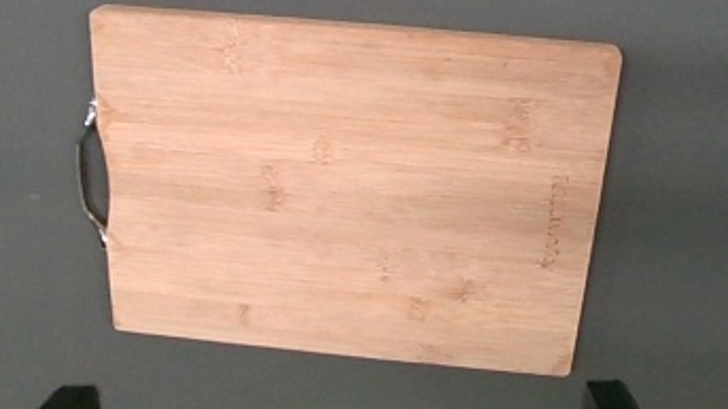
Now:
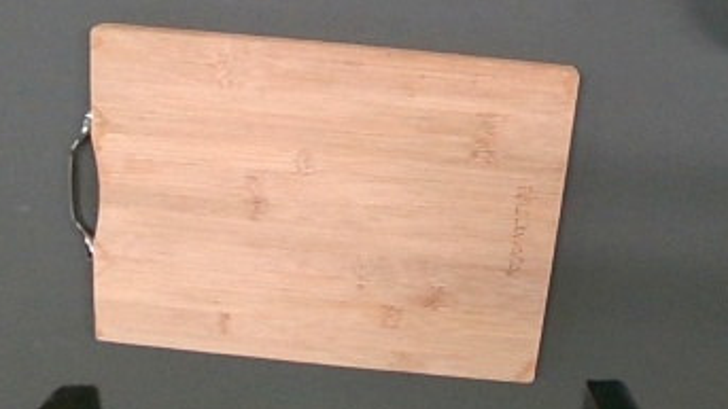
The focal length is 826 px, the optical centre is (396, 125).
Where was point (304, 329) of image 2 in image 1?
[327, 321]
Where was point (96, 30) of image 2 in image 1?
[95, 13]
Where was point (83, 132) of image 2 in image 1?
[89, 120]
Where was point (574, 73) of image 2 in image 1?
[616, 53]
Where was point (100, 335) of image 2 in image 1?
[119, 325]
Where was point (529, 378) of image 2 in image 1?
[565, 371]
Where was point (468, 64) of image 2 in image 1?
[498, 45]
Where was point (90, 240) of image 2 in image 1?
[103, 230]
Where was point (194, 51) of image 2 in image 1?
[200, 35]
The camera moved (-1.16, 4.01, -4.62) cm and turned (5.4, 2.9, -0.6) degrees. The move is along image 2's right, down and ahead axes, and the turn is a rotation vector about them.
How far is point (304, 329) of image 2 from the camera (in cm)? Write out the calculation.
Match in image 1: (327, 321)
Lens distortion: small
With the camera's turn undone = (327, 321) rotated by (-5.4, -2.9, 0.6) degrees = (280, 406)
Parallax in y = 406 − 329 = 77 px
Pixels from centre = 406 − 125 = 281 px
Depth = (focal length × move down − pixels from centre × move ahead) / parallax = (826 × 4.01 − 281 × (-4.62)) / 77 = (3312.26 − (-1298.22)) / 77 = 4610.48 / 77 = 59.9 cm
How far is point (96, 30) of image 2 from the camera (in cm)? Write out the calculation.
Match in image 1: (95, 13)
Lens distortion: small
With the camera's turn undone = (95, 13) rotated by (-5.4, -2.9, 0.6) degrees = (50, 87)
Parallax in y = 87 − 30 = 57 px
Pixels from centre = 87 − 125 = -38 px
Depth = (focal length × move down − pixels from centre × move ahead) / parallax = (826 × 4.01 − (-38) × (-4.62)) / 57 = (3312.26 − 175.56) / 57 = 3136.7 / 57 = 55.0 cm
